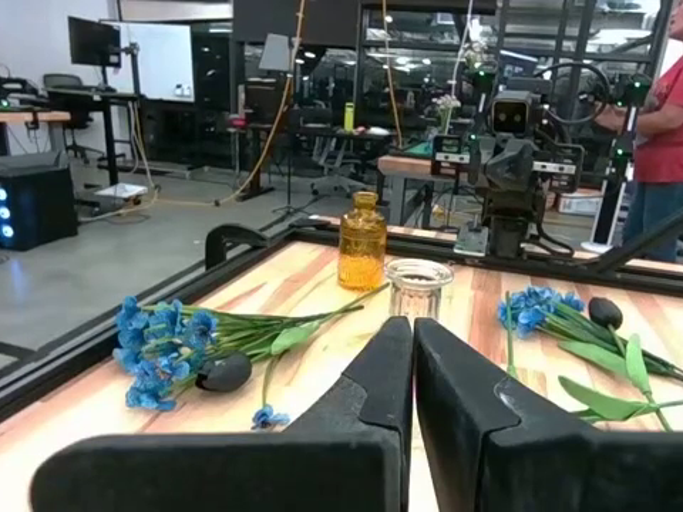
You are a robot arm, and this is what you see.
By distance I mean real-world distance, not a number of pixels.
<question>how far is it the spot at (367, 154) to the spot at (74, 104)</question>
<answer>~2.58 m</answer>
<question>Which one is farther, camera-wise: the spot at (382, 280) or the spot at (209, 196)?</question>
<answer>the spot at (209, 196)</answer>
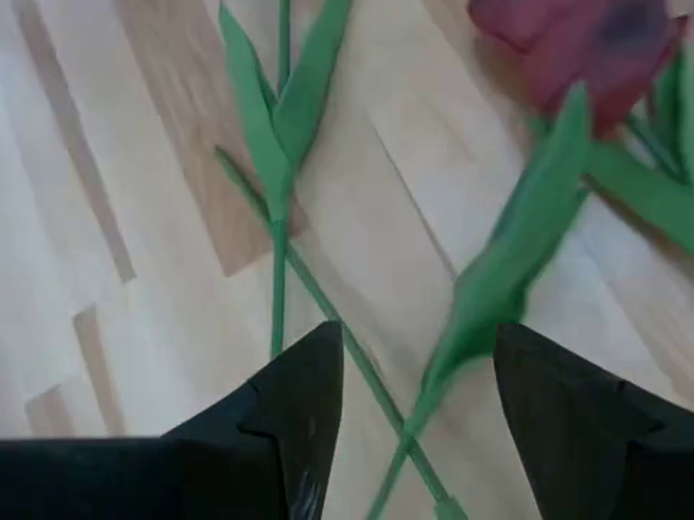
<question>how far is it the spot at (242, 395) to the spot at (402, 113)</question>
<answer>~0.15 m</answer>
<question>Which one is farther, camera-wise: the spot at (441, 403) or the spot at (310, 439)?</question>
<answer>the spot at (441, 403)</answer>
